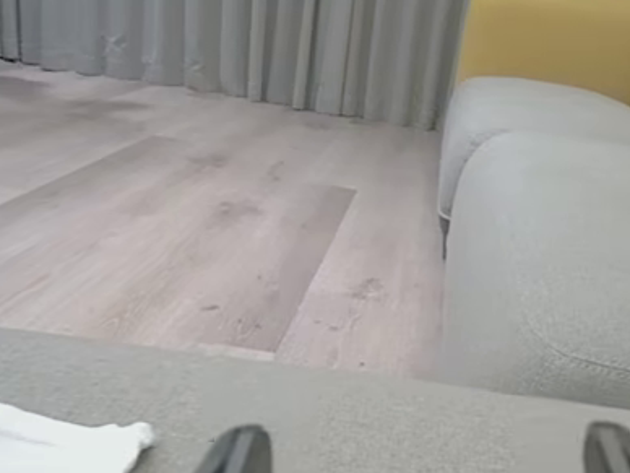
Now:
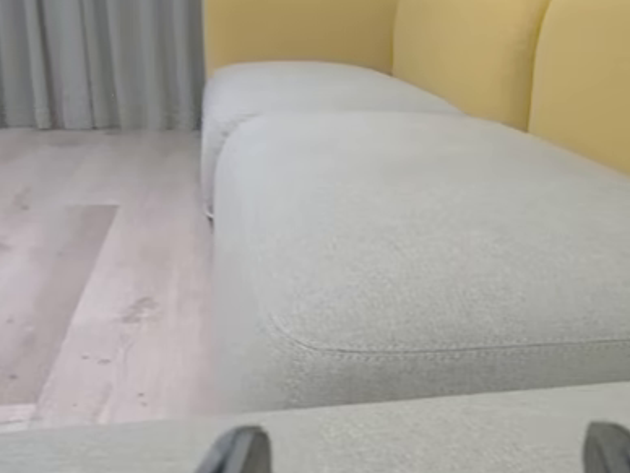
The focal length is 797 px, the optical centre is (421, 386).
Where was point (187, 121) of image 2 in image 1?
[425, 121]
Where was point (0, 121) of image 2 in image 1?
[262, 95]
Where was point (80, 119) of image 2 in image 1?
[330, 105]
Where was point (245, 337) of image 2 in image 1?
[501, 333]
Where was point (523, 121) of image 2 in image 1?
out of view
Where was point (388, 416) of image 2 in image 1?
out of view
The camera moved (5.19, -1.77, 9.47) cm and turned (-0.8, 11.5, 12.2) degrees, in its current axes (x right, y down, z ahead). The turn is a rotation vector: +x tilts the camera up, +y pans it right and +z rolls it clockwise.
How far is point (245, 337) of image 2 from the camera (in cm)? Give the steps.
Match in image 1: (501, 333)
Lens distortion: small
Corrected for the turn = (501, 333) rotated by (0.8, -11.5, -12.2) degrees = (327, 323)
Shift in x = 327 - 245 = 82 px
Pixels from centre = 327 - 421 = -94 px
Depth = (focal length * move right - pixels from centre * move ahead) / shift = (797 * 5.19 - (-94) * 9.47) / 82 = (4136.43 - (-890.18)) / 82 = 5026.61 / 82 = 61.3 cm
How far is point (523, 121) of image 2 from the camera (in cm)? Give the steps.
Match in image 1: out of view, so can't triangulate
Estimated depth ~ 161.7 cm
